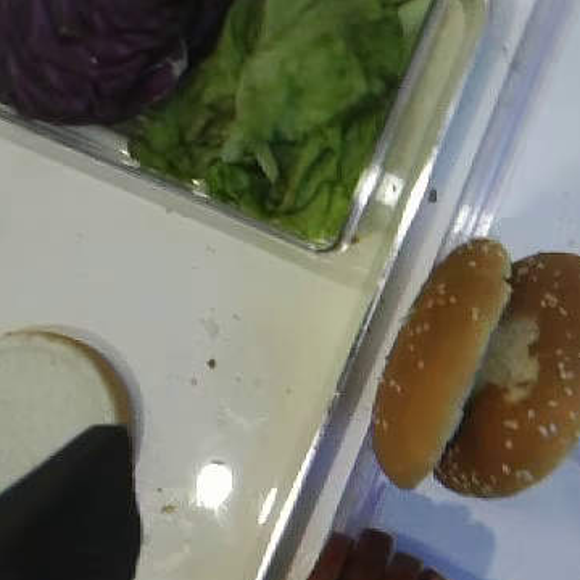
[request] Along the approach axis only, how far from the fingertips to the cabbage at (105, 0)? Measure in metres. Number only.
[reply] 0.22
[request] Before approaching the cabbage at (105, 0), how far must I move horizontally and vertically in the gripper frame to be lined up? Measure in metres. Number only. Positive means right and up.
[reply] [-0.10, 0.06]
